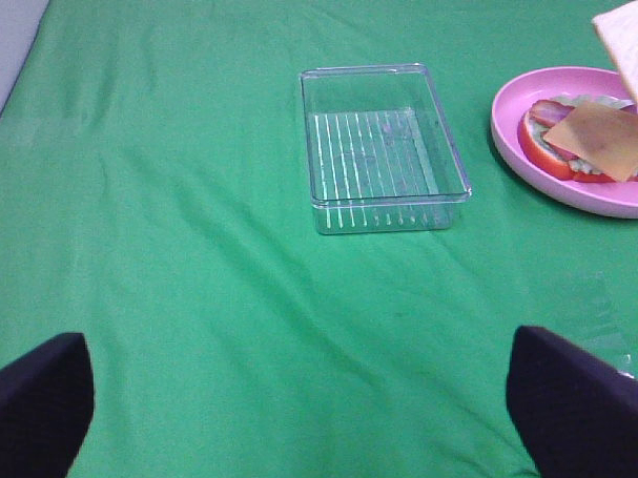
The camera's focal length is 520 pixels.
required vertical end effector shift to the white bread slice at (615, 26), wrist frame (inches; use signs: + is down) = -3.0
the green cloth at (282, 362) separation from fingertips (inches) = 10.7
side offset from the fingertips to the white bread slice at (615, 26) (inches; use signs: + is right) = 10.0
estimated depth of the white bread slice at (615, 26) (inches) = 16.2
